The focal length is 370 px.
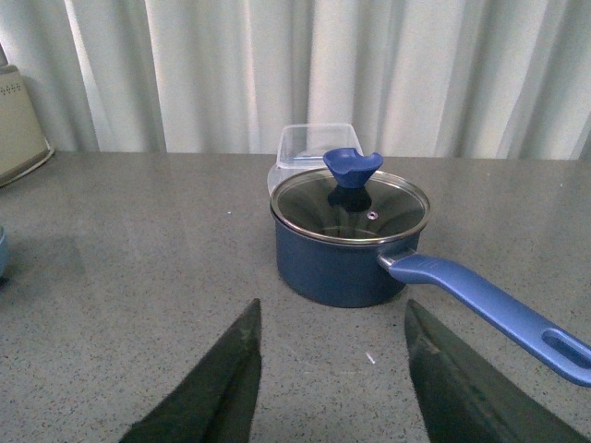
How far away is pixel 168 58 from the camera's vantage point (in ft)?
2.247

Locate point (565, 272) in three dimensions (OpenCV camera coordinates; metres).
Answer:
(0.316, 0.055, 0.426)

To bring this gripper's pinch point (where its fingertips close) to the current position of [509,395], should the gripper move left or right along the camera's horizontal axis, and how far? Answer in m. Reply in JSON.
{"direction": "right", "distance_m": 0.031}

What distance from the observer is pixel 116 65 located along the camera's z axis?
687 millimetres

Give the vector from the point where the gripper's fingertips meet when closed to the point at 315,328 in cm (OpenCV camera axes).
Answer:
(1.1, 7.5, 25.3)

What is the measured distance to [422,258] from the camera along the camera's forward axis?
0.306 m

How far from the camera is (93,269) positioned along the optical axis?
0.438 m

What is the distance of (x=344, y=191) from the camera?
37.2 cm

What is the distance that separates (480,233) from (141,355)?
44.3 centimetres

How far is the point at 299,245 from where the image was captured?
1.147 ft

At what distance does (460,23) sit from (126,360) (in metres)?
0.694

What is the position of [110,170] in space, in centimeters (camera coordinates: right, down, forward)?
(-35.8, -10.8, 70.6)

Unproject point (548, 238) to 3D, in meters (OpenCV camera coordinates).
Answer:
(0.342, 0.017, 0.492)

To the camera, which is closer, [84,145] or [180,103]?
[180,103]

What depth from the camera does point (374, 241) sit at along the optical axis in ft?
1.047

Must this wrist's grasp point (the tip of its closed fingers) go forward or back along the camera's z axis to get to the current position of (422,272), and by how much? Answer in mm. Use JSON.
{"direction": "forward", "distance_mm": 185}

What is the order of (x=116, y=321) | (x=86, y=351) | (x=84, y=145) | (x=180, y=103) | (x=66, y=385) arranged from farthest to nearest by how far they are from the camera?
(x=84, y=145) > (x=180, y=103) > (x=116, y=321) > (x=86, y=351) > (x=66, y=385)

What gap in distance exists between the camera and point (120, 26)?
0.663m

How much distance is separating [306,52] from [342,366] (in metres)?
0.587

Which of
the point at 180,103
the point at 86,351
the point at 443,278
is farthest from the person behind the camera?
the point at 180,103

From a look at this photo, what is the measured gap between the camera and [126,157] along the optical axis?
2.507ft

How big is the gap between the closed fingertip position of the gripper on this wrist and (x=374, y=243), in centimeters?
22.8

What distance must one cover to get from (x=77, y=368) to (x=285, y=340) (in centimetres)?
18.2

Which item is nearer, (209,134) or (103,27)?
(103,27)

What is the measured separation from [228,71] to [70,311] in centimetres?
53.0

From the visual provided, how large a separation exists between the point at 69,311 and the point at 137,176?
35.7 centimetres
